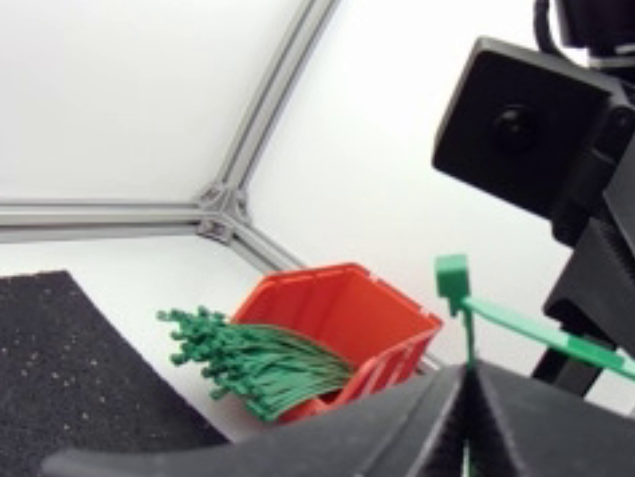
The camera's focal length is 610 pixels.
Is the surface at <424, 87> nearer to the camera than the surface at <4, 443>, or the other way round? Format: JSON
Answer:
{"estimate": "surface at <4, 443>"}
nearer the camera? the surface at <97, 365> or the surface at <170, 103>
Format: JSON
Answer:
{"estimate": "surface at <97, 365>"}
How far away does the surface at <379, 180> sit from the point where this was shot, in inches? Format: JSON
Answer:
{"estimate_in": 34.6}
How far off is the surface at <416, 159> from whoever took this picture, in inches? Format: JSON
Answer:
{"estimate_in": 33.3}
